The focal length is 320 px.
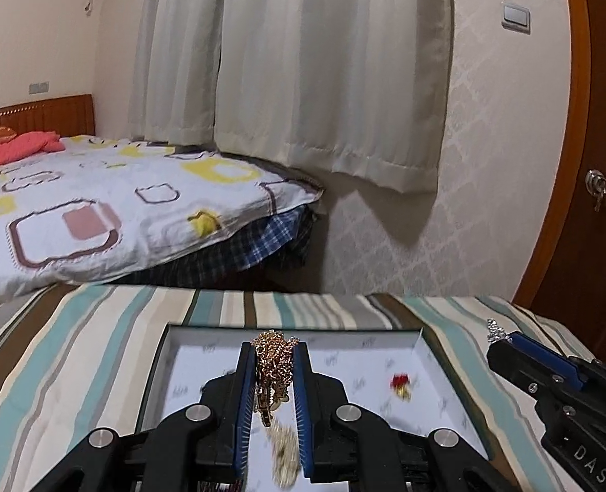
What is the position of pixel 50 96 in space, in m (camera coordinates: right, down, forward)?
(-1.910, -1.249, 1.667)

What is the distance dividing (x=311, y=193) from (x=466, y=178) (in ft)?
1.616

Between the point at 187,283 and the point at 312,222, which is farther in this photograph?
the point at 312,222

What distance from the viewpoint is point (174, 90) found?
1.167 metres

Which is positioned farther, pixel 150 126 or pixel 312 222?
pixel 150 126

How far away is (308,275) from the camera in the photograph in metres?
1.219

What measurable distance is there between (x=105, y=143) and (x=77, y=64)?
104.0 centimetres

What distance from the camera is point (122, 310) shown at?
1.274 feet

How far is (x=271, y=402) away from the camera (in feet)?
0.368

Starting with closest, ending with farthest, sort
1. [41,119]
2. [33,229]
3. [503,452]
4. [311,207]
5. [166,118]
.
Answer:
[503,452]
[33,229]
[311,207]
[166,118]
[41,119]

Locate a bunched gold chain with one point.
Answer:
[273,372]

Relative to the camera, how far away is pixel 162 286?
0.679 metres

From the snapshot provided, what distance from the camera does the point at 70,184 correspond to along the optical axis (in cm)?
75.8

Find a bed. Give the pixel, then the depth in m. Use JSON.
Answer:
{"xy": [70, 211], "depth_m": 0.578}

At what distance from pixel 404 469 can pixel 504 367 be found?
11.2 cm

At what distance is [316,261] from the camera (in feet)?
3.888

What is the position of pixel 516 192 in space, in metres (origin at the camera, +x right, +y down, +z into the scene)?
(0.593, -0.161, 0.719)

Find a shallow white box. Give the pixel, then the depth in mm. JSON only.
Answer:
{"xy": [193, 344], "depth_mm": 347}

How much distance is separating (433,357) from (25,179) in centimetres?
130.9

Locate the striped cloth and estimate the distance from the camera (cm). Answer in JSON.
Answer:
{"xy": [44, 380], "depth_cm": 23.9}

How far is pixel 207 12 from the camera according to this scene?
3.249 feet
